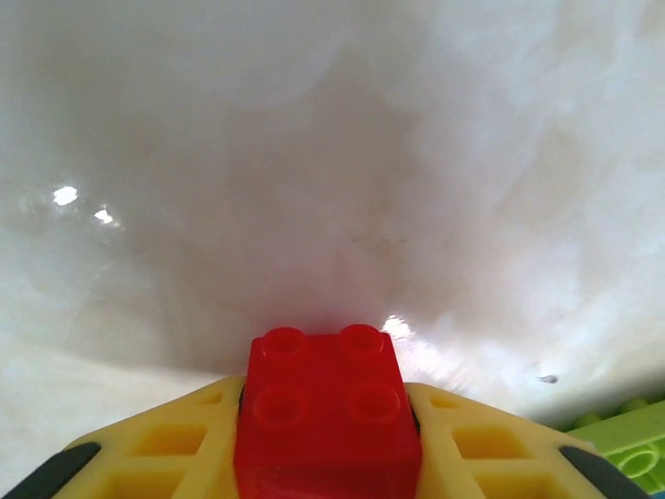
Looking through the camera, the red brick near (327, 421) is about 73 millimeters away.
Between the surface at (358, 247) and the lime brick near (629, 442), the nearer to the camera turns out to be the surface at (358, 247).
From the viewpoint of this photo, the pale table near (312, 156) is 79 millimeters away.
